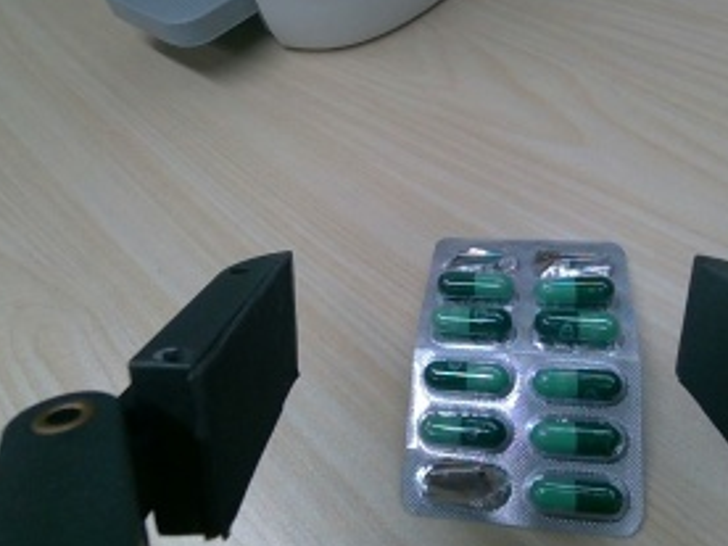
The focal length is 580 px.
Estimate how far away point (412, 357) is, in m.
0.158
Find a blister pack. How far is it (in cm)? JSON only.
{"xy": [523, 431], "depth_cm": 13.4}
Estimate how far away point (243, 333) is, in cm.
7.8
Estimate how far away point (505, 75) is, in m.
0.219
